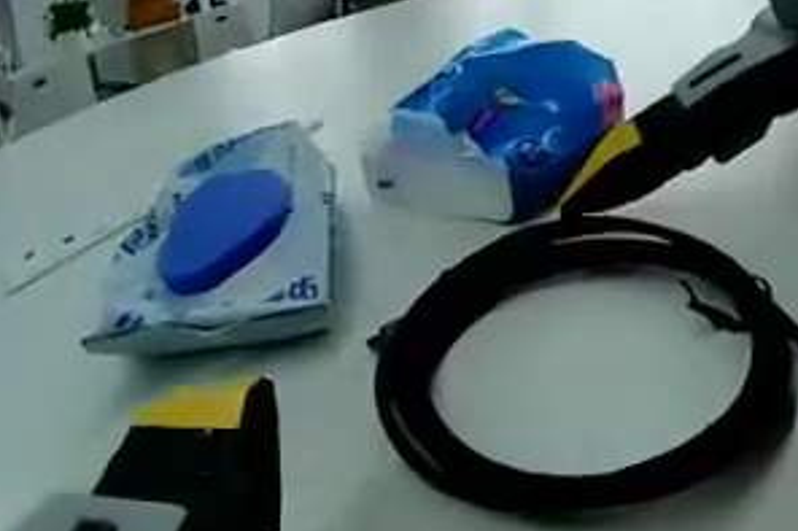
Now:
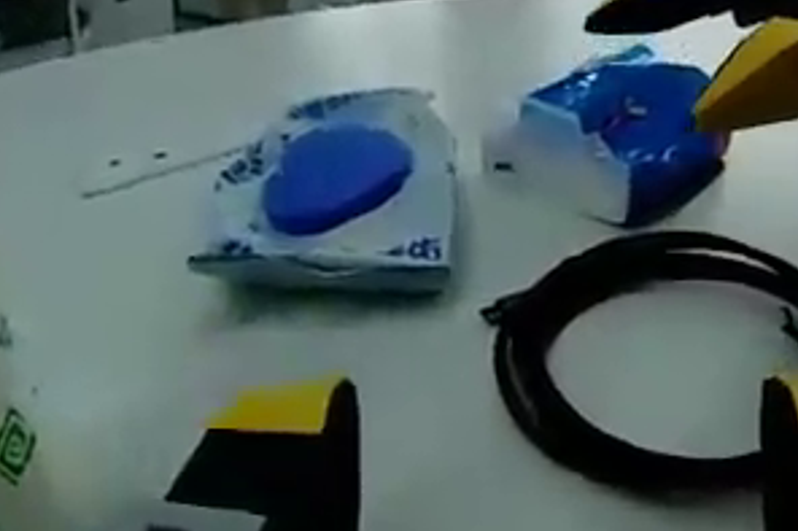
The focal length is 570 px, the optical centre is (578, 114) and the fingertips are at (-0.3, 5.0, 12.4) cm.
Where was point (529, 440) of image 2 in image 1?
[419, 475]
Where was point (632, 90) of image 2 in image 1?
[501, 79]
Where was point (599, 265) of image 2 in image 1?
[479, 273]
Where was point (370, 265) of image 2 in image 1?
[246, 317]
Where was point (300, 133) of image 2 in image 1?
[190, 189]
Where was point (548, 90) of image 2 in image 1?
[413, 96]
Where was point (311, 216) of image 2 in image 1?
[199, 274]
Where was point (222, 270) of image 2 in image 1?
[117, 347]
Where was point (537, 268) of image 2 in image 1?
[417, 287]
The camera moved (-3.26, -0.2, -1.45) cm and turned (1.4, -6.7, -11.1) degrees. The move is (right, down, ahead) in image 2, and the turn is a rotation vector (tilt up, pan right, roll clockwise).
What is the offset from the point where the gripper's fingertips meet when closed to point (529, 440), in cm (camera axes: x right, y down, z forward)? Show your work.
Match in image 1: (419, 475)
Lens distortion: too large to triangulate
Depth by eye ≈ 14.8 cm
Right of the camera ≈ -1.4 cm
Down from the camera ≈ 9.6 cm
From the fingertips = (right, down, depth) - fingertips = (-1.4, 9.6, 14.8) - (-0.3, 5.0, 12.4) = (-1.1, 4.6, 2.4) cm
Would closing now pinch that exact spot? no
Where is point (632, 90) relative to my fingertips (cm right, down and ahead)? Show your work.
Match in image 1: (501, 79)
Lens distortion: small
Without the rotation = (501, 79) rotated by (-1.4, 6.7, 11.1) degrees = (575, 85)
Parallax in x = 575 - 632 = -57 px
Pixels from centre = 575 - 578 = -3 px
Depth = (focal length * move right - pixels from centre * move ahead) / parallax = (570 * (-3.26) - (-3) * (-1.45)) / (-57) = (-1858.2 - 4.35) / (-57) = -1862.55 / (-57) = 32.7 cm
Right of the camera = (x - centre x) * depth / focal length = (632 - 578) * 32.7 / 570 = 3.1 cm
Down from the camera = (y - centre y) * depth / focal length = (90 - 114) * 32.7 / 570 = -1.4 cm
From the fingertips = (right, down, depth) - fingertips = (3.1, -1.4, 32.7) - (-0.3, 5.0, 12.4) = (3.4, -6.4, 20.3) cm
Would closing now pinch that exact spot? no
